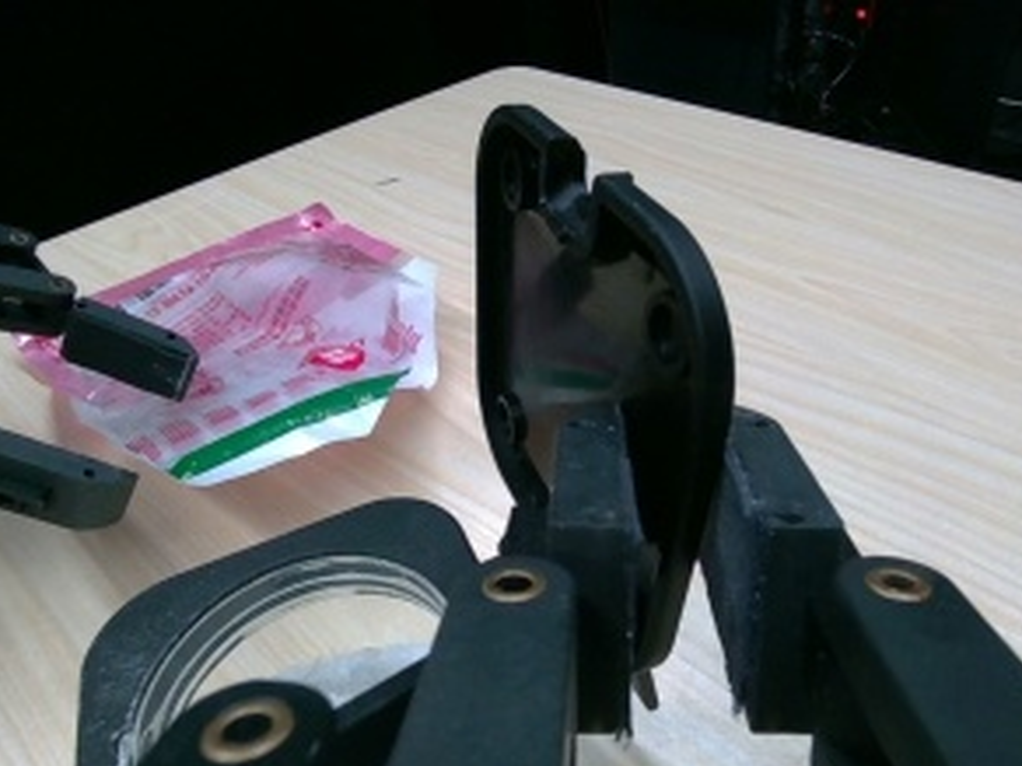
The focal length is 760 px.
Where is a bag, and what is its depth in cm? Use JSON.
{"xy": [250, 341], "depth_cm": 30.7}
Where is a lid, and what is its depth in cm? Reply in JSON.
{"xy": [610, 369], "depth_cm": 8.8}
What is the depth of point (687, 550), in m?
0.08
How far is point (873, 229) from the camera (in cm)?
41.0
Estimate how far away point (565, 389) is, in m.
0.11
